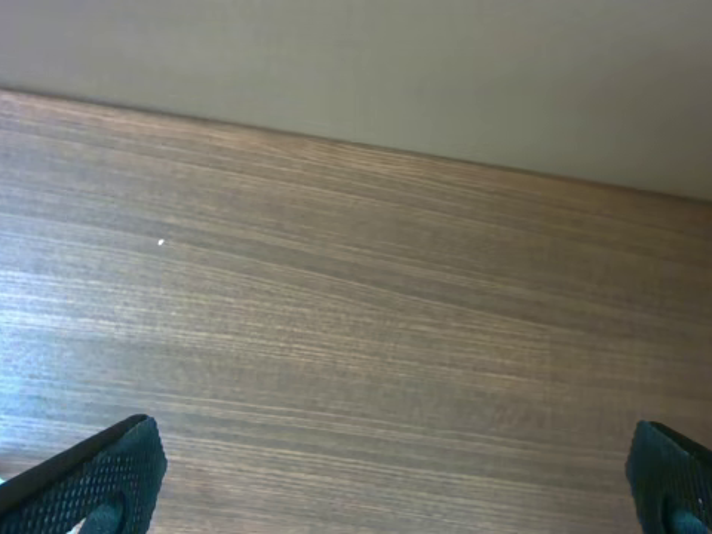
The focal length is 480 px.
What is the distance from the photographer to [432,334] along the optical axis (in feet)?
1.17

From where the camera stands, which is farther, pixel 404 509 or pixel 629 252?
pixel 629 252

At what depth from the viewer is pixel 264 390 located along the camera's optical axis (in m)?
0.33

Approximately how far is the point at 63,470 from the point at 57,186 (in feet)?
1.15

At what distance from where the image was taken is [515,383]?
0.35 m

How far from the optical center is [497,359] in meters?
0.36

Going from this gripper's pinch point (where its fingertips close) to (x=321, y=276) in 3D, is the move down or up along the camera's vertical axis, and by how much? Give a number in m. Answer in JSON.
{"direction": "up", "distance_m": 0.027}

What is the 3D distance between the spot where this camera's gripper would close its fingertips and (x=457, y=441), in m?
0.27

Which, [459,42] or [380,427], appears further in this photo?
[380,427]

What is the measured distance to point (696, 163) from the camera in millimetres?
369

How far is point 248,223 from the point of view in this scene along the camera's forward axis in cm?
37.0

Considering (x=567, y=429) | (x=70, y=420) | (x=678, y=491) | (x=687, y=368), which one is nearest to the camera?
(x=678, y=491)

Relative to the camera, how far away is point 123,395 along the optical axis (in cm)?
32.4

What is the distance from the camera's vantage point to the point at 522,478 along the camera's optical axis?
332 mm

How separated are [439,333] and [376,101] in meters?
0.17

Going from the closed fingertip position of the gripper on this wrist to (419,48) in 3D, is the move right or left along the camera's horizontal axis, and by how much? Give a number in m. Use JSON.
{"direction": "right", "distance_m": 0.031}

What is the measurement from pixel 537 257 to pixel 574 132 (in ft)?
0.34

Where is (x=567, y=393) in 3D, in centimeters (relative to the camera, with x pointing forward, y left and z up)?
(35.5, -16.1, -9.7)

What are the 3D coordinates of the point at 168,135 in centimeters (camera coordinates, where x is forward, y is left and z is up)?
(38.6, 14.5, 10.2)

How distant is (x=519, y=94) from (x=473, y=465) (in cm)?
25.8

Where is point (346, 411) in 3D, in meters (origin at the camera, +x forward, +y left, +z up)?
(0.334, 0.006, -0.100)

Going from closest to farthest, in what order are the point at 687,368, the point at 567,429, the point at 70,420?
1. the point at 70,420
2. the point at 567,429
3. the point at 687,368

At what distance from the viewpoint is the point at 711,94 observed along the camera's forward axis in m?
0.29

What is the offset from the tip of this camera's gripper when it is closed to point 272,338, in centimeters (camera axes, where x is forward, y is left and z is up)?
(25.1, 6.6, -1.6)

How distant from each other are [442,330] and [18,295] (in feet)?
0.96

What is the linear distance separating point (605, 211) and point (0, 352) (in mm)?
469

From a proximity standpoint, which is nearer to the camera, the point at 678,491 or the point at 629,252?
the point at 678,491
